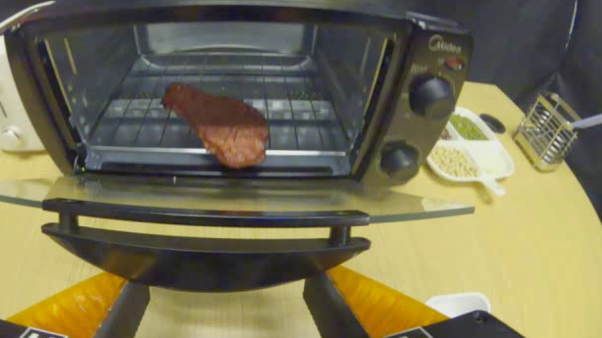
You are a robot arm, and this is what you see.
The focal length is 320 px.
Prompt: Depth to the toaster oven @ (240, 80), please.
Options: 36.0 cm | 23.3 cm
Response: 36.0 cm

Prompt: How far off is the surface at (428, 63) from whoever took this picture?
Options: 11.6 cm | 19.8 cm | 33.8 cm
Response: 19.8 cm

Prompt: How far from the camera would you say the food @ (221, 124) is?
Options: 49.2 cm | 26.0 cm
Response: 26.0 cm

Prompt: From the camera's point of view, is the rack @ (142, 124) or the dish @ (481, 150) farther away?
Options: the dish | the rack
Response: the dish

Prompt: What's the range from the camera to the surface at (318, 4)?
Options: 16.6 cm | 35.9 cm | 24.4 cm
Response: 16.6 cm

